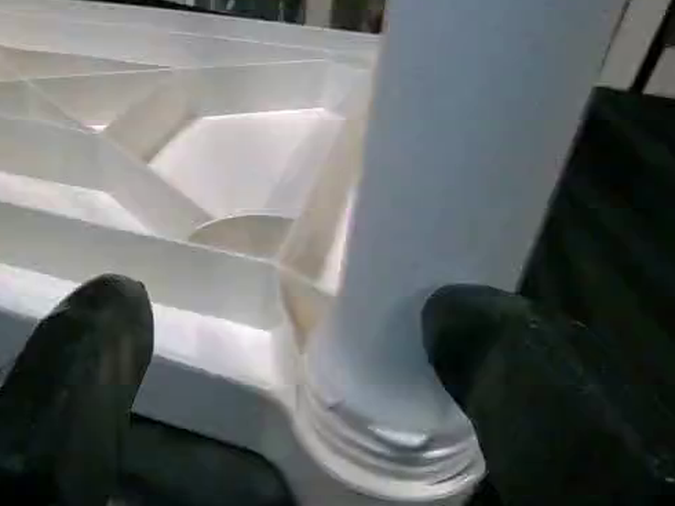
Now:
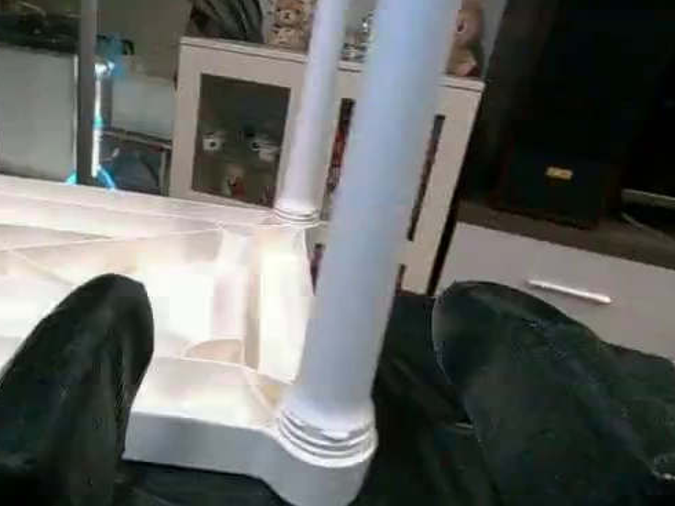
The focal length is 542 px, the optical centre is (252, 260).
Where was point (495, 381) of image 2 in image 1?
on the gripper
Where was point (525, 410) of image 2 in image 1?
on the gripper
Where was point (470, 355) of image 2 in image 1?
on the gripper
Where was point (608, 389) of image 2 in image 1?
on the gripper
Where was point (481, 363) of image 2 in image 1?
on the gripper
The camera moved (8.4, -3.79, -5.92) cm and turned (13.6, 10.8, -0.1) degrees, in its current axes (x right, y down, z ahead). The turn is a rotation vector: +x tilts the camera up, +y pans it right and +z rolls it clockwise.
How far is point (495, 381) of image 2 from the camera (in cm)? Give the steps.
Match in image 1: it moves with the camera, so can't triangulate
Depth by eye ≈ 8.3 cm
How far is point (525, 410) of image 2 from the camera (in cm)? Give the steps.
Match in image 1: it moves with the camera, so can't triangulate
Depth by eye ≈ 7.6 cm
